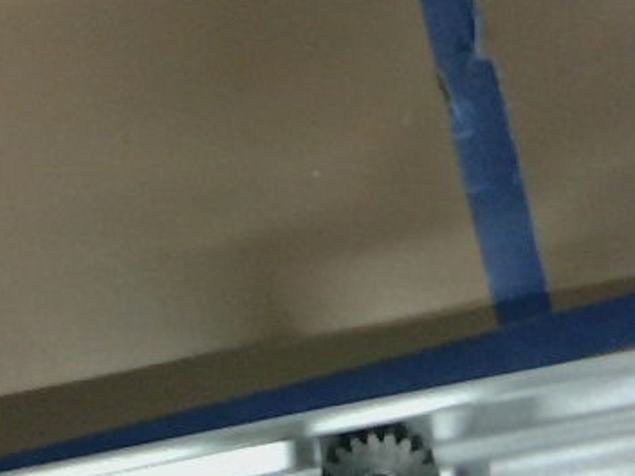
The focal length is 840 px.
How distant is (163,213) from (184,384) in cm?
3.3

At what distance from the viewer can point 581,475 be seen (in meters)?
0.158

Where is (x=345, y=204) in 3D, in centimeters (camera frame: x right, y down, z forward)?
(0.5, -0.6, 15.1)

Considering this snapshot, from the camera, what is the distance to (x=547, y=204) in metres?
0.149

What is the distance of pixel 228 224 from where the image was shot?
0.499 feet

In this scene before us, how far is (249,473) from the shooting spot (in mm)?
158

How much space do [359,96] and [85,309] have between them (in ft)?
0.210

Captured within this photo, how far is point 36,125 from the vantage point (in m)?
0.150

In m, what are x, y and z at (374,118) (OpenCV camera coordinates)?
(0.010, -0.021, 0.147)

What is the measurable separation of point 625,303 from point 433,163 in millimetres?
44

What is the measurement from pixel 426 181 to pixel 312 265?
2.6 cm

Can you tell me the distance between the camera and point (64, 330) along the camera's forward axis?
0.157 m

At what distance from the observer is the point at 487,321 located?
154 mm

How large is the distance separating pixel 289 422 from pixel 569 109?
75 mm

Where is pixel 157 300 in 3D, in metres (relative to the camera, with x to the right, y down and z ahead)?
(-0.030, 0.012, 0.156)

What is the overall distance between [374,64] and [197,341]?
60mm

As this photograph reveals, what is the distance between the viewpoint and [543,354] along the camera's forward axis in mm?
155

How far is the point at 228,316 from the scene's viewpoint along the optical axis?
0.156 meters
